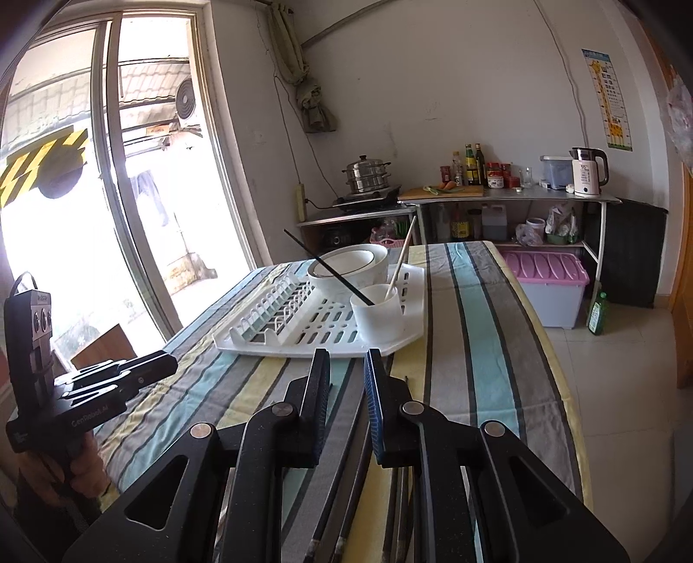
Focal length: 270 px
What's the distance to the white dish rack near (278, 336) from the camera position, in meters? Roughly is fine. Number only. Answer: 0.42
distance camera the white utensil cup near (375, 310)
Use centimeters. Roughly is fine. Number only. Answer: 34
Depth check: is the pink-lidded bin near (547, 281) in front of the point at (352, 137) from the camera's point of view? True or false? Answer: True
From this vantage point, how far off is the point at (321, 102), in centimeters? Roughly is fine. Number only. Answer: 157
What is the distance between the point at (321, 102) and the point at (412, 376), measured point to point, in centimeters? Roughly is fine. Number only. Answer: 194
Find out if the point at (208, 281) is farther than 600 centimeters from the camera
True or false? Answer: False
